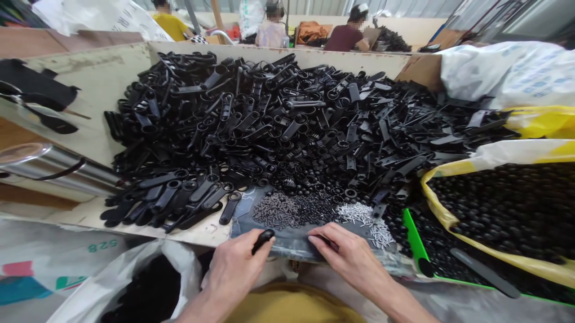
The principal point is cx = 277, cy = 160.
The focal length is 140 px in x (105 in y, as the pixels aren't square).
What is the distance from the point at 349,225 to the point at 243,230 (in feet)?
0.777

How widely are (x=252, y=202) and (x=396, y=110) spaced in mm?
506

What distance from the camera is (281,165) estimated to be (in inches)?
15.09

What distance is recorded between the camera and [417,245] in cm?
27.3

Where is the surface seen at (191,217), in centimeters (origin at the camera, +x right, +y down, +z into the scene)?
(-18.4, 16.2, 30.5)

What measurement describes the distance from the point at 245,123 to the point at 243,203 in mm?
257

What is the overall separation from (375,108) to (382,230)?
0.398 m

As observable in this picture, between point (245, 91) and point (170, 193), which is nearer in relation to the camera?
point (170, 193)

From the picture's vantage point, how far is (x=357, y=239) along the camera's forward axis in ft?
0.787

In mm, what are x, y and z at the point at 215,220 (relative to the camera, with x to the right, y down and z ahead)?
(-138, 181, 319)

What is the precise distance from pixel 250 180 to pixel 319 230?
0.729ft

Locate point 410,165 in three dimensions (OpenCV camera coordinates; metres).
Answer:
(0.296, 0.013, 0.314)

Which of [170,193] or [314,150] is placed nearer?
[170,193]

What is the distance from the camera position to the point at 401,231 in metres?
0.303

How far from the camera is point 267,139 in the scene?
37.8cm

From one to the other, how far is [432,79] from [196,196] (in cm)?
76.8

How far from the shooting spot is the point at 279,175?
39.4 centimetres

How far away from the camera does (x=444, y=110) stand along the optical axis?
1.348 feet

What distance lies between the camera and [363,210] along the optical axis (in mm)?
335

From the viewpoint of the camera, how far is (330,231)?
25.8 centimetres
